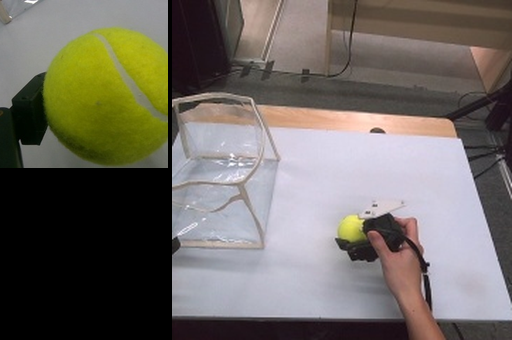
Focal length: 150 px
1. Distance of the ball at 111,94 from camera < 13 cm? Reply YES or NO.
YES
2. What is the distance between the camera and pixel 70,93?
approximately 6.4 cm
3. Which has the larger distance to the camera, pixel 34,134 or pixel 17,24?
pixel 17,24
